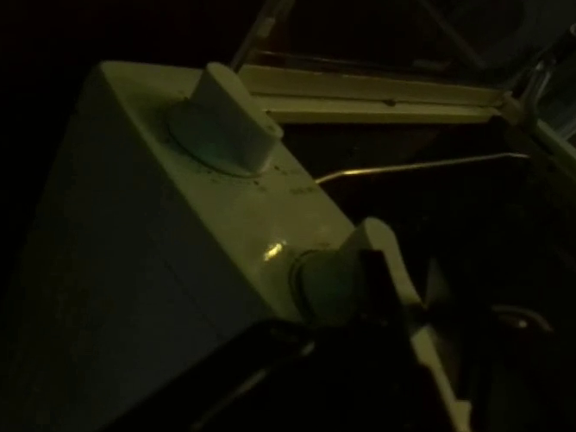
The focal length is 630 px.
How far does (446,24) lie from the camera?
0.384m

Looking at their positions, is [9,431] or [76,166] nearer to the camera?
[76,166]

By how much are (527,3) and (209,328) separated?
1.170ft

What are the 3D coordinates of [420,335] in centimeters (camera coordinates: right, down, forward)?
(3.2, 2.9, 15.2)

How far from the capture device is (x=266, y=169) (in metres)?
0.213

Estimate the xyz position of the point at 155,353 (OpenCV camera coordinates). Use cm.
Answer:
(-4.2, 4.4, 20.2)

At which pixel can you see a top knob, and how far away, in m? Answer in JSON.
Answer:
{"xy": [328, 276], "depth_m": 0.172}

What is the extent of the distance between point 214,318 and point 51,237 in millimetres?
99

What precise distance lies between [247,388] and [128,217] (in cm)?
11.6

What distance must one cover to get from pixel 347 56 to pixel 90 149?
0.171 m

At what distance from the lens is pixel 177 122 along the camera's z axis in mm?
205

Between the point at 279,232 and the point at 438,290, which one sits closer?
the point at 438,290

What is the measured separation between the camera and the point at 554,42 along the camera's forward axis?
51.4cm

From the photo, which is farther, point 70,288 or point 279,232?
point 70,288

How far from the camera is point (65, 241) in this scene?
0.778 feet

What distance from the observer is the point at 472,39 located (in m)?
0.419

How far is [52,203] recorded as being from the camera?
0.797ft

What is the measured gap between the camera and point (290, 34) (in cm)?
30.0
